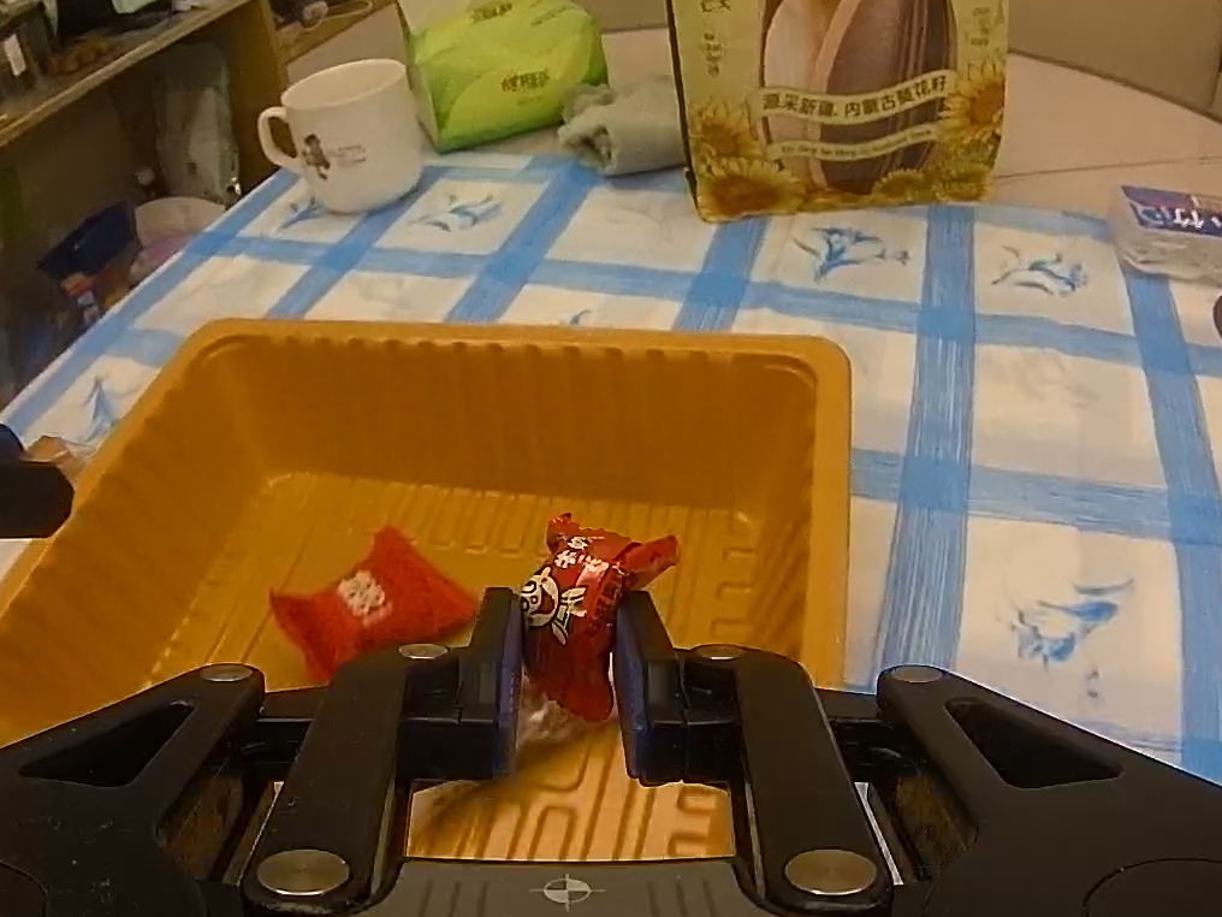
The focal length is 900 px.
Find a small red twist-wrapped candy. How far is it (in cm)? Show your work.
Position in the image: (570, 598)
Edge pixels: (547, 695), (616, 533)
Size in pixels = sqrt((616 - 547)^2 + (695 - 533)^2) = 176 px
Actual size: about 2.8 cm
Distance = focal length * actual size / size in pixels = 900 * 2.8 / 176 = 14.3 cm
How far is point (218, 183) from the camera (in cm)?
121.7
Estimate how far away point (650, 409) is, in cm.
33.1
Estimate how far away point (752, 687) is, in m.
0.089
